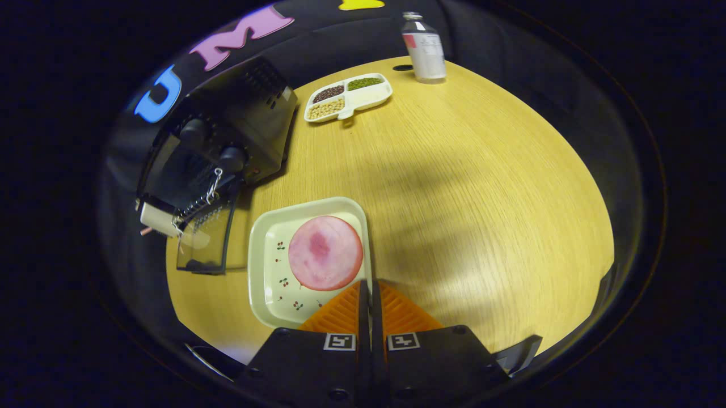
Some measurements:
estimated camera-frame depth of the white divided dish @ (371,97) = 24.4 cm.
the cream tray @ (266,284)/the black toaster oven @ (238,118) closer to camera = The black toaster oven.
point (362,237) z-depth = 16.1 cm.
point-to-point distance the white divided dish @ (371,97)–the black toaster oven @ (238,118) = 20.2 cm.
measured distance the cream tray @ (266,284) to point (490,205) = 26.1 cm.
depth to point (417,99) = 23.1 cm.
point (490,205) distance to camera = 14.5 cm.
